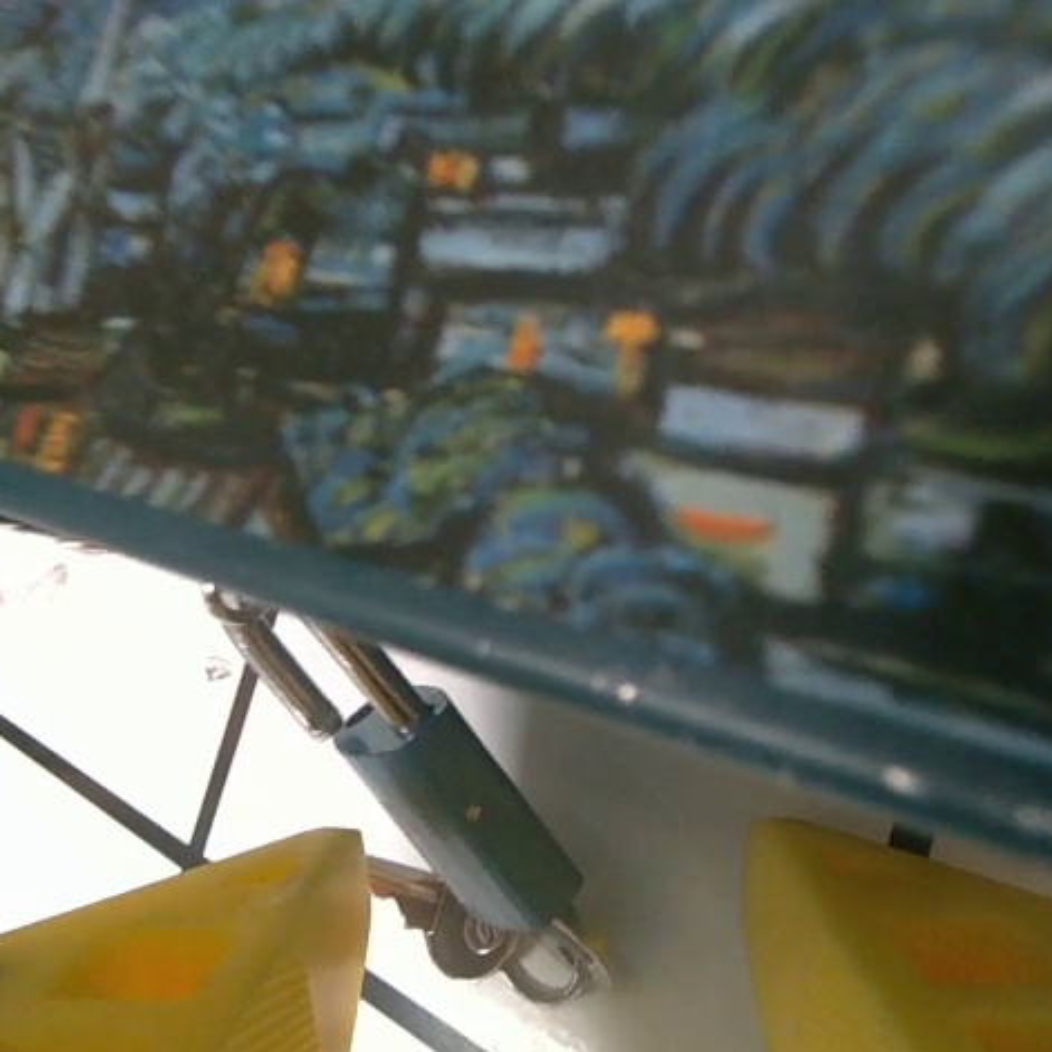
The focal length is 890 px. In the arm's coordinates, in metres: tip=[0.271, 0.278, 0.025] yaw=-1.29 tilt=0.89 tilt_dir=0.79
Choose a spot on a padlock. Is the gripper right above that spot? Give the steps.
Padlock: at (463, 809)
Going straight down, the gripper lands at: (554, 871)
Gap right in the picture ≈ -0.003 m
Gap up in the picture ≈ 0.006 m
Picture right, in the arm's axes = (cos(yaw), sin(yaw)) = (cos(-1.29), sin(-1.29)) = (0.277, -0.961)
Picture up, in the arm's axes = (-sin(yaw), cos(yaw)) = (0.961, 0.277)
Move = gap right × picture right + gap up × picture up = -0.003 × (0.277, -0.961) + 0.006 × (0.961, 0.277) = (0.005, 0.005) m
Goal = tip + move = (0.271, 0.278) + (0.005, 0.005) = (0.276, 0.283) m
Distance to move = √(0.005² + 0.005²) = 0.007 m
Lined up (within 0.02 m)? 0.007 < 0.02, so yes
